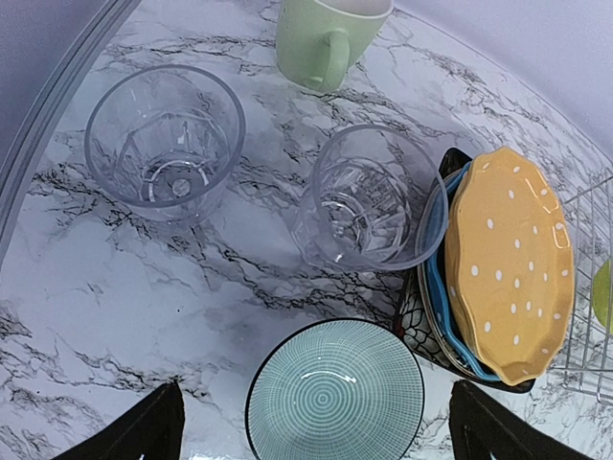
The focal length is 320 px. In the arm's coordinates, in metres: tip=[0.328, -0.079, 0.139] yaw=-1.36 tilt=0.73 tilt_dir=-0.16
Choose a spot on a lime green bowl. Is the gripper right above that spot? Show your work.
Lime green bowl: pixel (337, 393)
Spot straight below the gripper: (271, 367)
Gap right in the picture ≈ 0.053 m
Gap up in the picture ≈ -0.027 m
Picture right, in the arm's axes = (cos(yaw), sin(yaw)) = (cos(-1.36), sin(-1.36)) = (0.209, -0.978)
Picture up, in the arm's axes = (-sin(yaw), cos(yaw)) = (0.978, 0.209)
Move = gap right × picture right + gap up × picture up = 0.053 × (0.209, -0.978) + (-0.027) × (0.978, 0.209) = (-0.015, -0.057) m
New position = tip + move = (0.328, -0.079) + (-0.015, -0.057) = (0.313, -0.136) m
Length of the move = √((-0.015)² + (-0.057)²) = 0.059 m
Lined up (within 0.02 m)? 0.059 ≥ 0.02, so no
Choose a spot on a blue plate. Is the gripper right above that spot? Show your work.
Blue plate: pixel (443, 315)
Spot straight below the gripper: (271, 367)
Gap right in the picture ≈ 0.116 m
Gap up in the picture ≈ 0.025 m
Picture right, in the arm's axes = (cos(yaw), sin(yaw)) = (cos(-1.36), sin(-1.36)) = (0.209, -0.978)
Picture up, in the arm's axes = (-sin(yaw), cos(yaw)) = (0.978, 0.209)
Move = gap right × picture right + gap up × picture up = 0.116 × (0.209, -0.978) + 0.025 × (0.978, 0.209) = (0.049, -0.108) m
New position = tip + move = (0.328, -0.079) + (0.049, -0.108) = (0.377, -0.187) m
Length of the move = √(0.049² + (-0.108)²) = 0.119 m
Lined up (within 0.02 m)? 0.119 ≥ 0.02, so no
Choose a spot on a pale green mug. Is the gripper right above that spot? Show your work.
Pale green mug: pixel (324, 35)
Spot straight below the gripper: (271, 367)
Gap right in the picture ≈ 0.027 m
Gap up in the picture ≈ 0.215 m
Picture right, in the arm's axes = (cos(yaw), sin(yaw)) = (cos(-1.36), sin(-1.36)) = (0.209, -0.978)
Picture up, in the arm's axes = (-sin(yaw), cos(yaw)) = (0.978, 0.209)
Move = gap right × picture right + gap up × picture up = 0.027 × (0.209, -0.978) + 0.215 × (0.978, 0.209) = (0.216, 0.019) m
New position = tip + move = (0.328, -0.079) + (0.216, 0.019) = (0.544, -0.060) m
Length of the move = √(0.216² + 0.019²) = 0.217 m
Lined up (within 0.02 m)? 0.217 ≥ 0.02, so no
